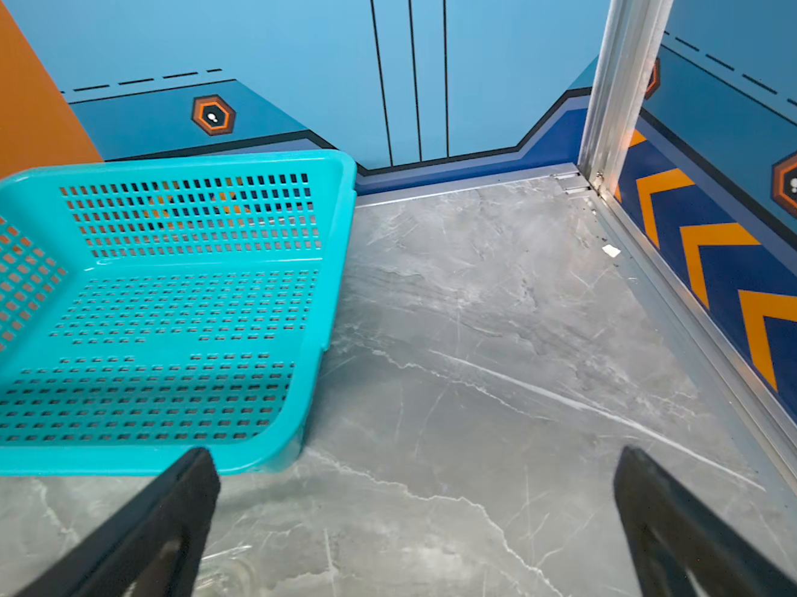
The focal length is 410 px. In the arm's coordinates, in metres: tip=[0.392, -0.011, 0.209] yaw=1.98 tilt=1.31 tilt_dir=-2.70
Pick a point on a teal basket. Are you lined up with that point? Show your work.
Teal basket: at (100, 327)
Where the gripper would land if it went straight down: below the picture
Gap right in the picture ≈ -0.320 m
Gap up in the picture ≈ 0.197 m
Picture right, in the arm's axes = (cos(yaw), sin(yaw)) = (cos(1.98), sin(1.98)) = (-0.398, 0.917)
Picture up, in the arm's axes = (-sin(yaw), cos(yaw)) = (-0.917, -0.398)
Move = gap right × picture right + gap up × picture up = -0.320 × (-0.398, 0.917) + 0.197 × (-0.917, -0.398) = (-0.053, -0.372) m
New position = tip + move = (0.392, -0.011) + (-0.053, -0.372) = (0.339, -0.383) m
Distance to move = √((-0.053)² + (-0.372)²) = 0.376 m
Lined up (within 0.02 m)? 0.376 ≥ 0.02, so no
